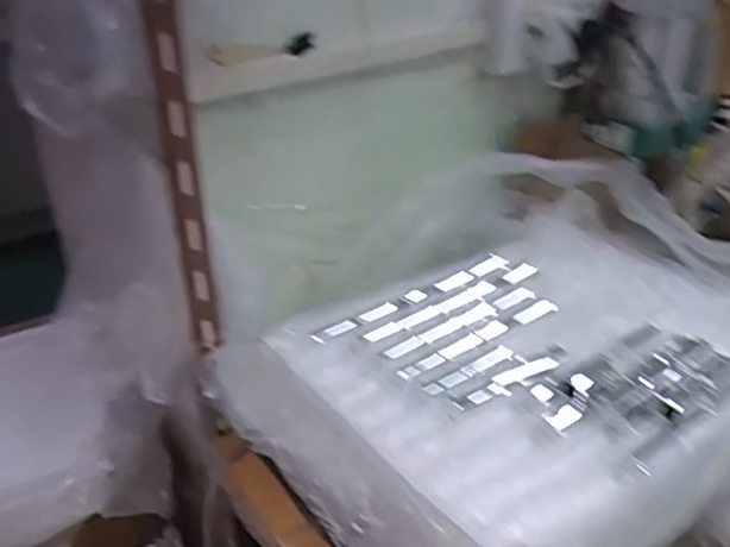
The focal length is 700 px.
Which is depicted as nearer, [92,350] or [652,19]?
[92,350]

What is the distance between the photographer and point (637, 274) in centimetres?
73.1

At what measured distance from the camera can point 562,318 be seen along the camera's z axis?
69.2cm

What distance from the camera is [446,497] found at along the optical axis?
481mm

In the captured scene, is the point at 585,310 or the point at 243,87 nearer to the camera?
the point at 243,87

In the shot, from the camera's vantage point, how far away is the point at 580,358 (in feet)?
2.078

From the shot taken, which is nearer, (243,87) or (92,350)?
(243,87)

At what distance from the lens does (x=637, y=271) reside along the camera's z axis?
73.5cm

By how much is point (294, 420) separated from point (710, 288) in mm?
446

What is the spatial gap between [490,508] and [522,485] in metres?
0.038

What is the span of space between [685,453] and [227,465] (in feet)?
1.294

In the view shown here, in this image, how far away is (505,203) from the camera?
82.6 centimetres

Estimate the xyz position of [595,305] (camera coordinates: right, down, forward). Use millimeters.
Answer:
(232, 32, 705)

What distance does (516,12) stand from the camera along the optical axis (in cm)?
75.3

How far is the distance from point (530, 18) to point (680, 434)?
46.0cm

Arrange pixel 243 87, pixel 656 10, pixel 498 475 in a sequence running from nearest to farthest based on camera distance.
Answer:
pixel 498 475 < pixel 243 87 < pixel 656 10

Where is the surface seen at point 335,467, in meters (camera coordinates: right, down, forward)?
(-0.022, 0.145, 0.523)

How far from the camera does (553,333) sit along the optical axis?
0.669m

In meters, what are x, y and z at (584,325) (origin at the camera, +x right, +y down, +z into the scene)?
(0.214, 0.050, 0.680)

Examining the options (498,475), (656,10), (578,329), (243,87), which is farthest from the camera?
(656,10)

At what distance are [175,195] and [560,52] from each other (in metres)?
0.467

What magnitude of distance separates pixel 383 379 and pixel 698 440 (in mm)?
251

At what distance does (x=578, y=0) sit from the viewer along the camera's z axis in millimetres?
827
